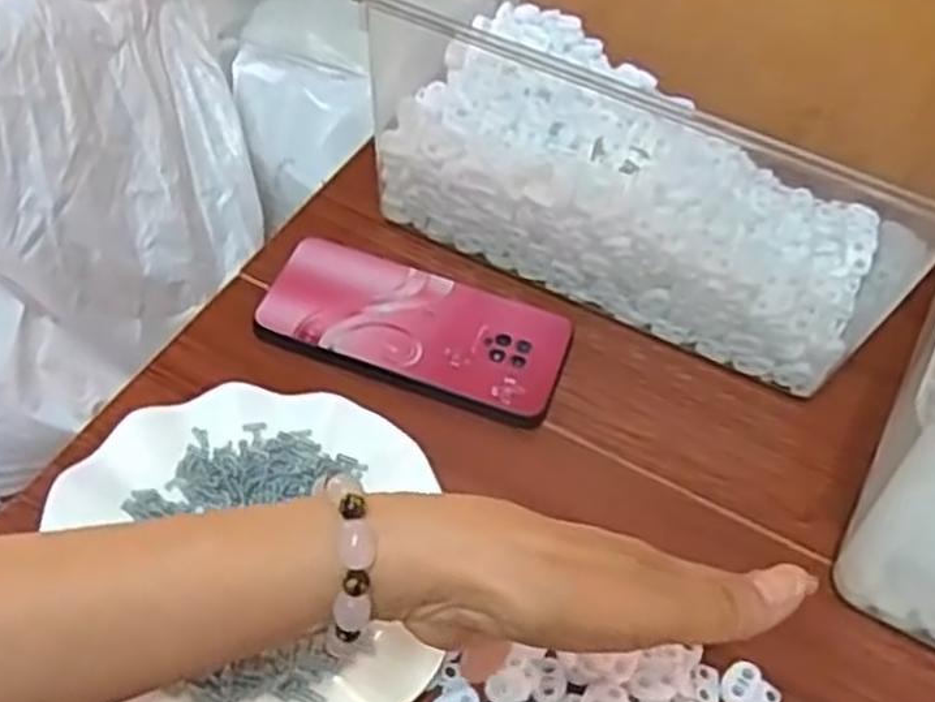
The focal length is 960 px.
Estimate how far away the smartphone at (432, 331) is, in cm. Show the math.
Edges: (272, 281), (560, 377)
True size across the view ≈ 16.5 cm
Size in pixels = sqrt((560 - 272)^2 + (377 - 281)^2) = 304 px
Depth = focal length * true size / size in pixels = 960 * 16.5 / 304 = 52.1 cm
